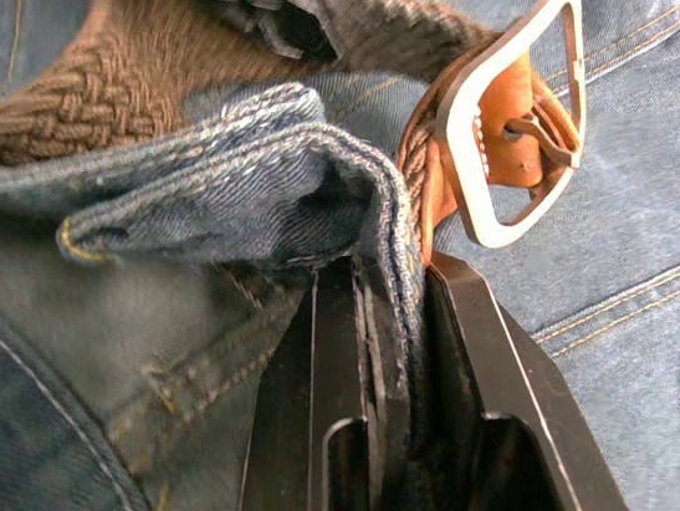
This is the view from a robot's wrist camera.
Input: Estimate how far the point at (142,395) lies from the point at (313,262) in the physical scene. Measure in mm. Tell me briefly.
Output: Taking depth into account, the point at (313,262) and the point at (142,395) are 49mm apart.
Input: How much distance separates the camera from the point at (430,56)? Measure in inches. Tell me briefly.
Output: The camera sees the point at (430,56) at a depth of 4.7in.
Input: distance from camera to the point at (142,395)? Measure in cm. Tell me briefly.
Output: The camera is separated from the point at (142,395) by 10.6cm.
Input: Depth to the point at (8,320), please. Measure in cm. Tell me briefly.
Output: The point at (8,320) has a depth from the camera of 10.3cm.
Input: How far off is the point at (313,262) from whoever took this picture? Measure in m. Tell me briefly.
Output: Seen from the camera, the point at (313,262) lies at a depth of 0.096m.
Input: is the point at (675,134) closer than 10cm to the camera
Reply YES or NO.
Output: NO.
